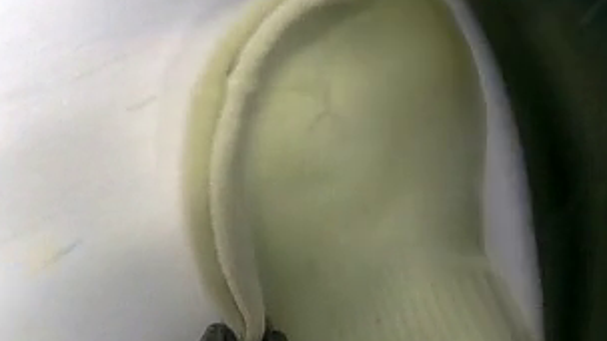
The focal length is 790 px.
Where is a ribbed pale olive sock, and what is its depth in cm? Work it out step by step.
Position in the image: (337, 117)
Opposite edges: (216, 299), (482, 229)
Span in the image = sqrt((482 - 216)^2 + (299 - 229)^2) = 275 px
Physical span: about 5.8 cm
Distance from the camera = focal length * physical span / span in the image = 790 * 5.8 / 275 = 16.7 cm
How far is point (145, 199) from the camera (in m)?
0.152
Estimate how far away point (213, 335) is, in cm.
13.6
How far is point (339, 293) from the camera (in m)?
0.158
